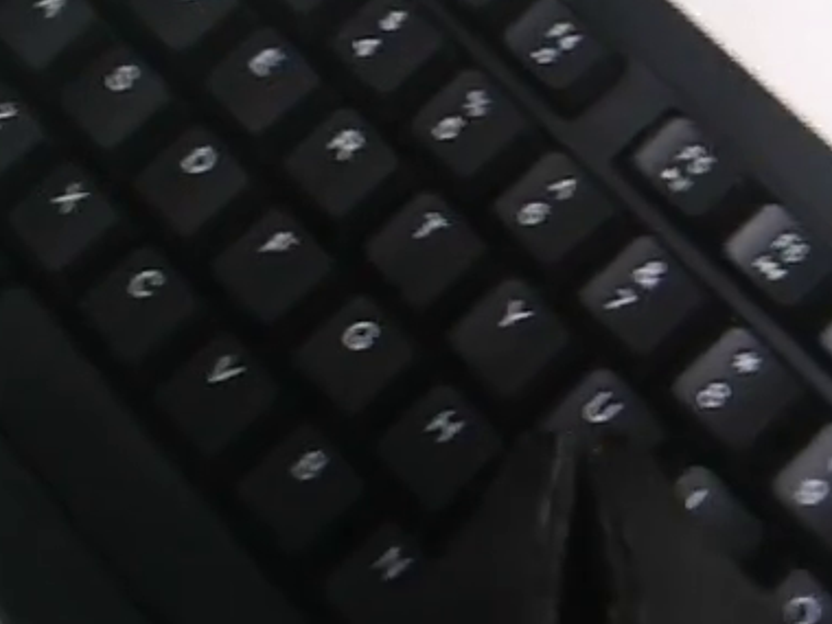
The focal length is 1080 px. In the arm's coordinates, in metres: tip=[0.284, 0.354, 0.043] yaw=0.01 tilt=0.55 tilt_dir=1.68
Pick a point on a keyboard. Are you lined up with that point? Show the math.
Keyboard: pixel (296, 171)
Where the gripper would land: (583, 546)
Offset right in the image ≈ -0.045 m
Offset up in the image ≈ 0.055 m
Image right, in the arm's axes = (cos(yaw), sin(yaw)) = (cos(0.01), sin(0.01)) = (1.000, 0.010)
Image up, in the arm's axes = (-sin(yaw), cos(yaw)) = (-0.010, 1.000)
Move = offset right * image right + offset up * image up = -0.045 * (1.000, 0.010) + 0.055 * (-0.010, 1.000) = (-0.046, 0.055) m
New position = tip + move = (0.284, 0.354) + (-0.046, 0.055) = (0.238, 0.409) m
Length of the move = sqrt((-0.046)^2 + 0.055^2) = 0.072 m
Lined up (within 0.02 m)? 0.072 >= 0.02, so no
